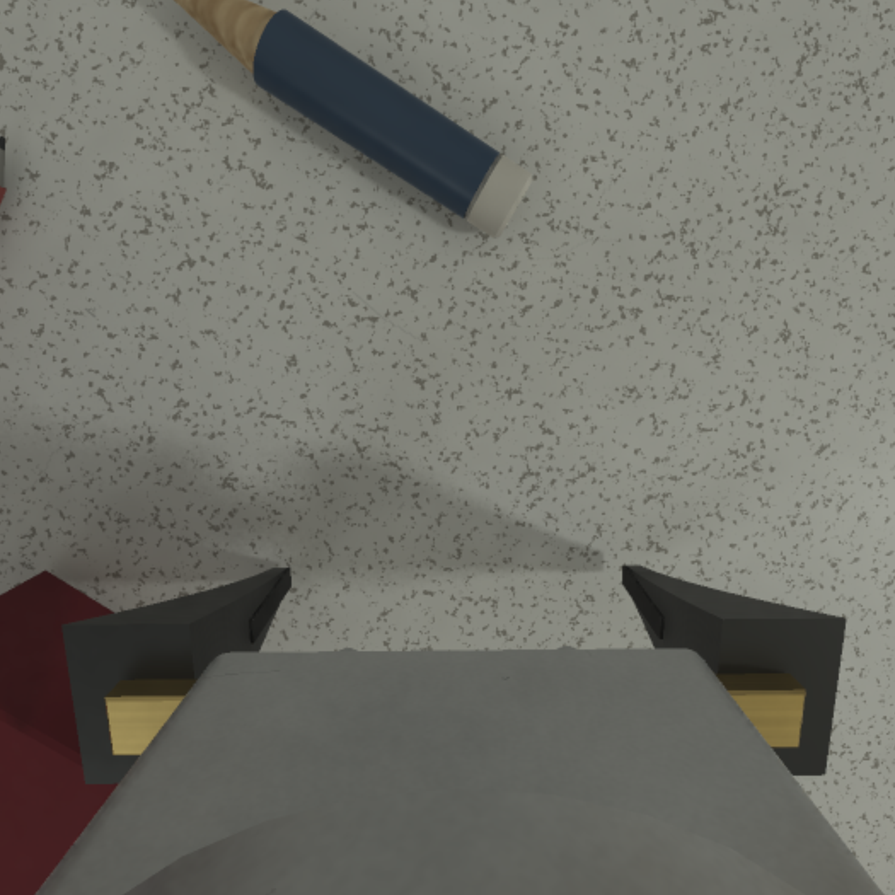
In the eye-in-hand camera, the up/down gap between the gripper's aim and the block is 15 mm down.
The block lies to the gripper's left.
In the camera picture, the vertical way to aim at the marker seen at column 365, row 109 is up.
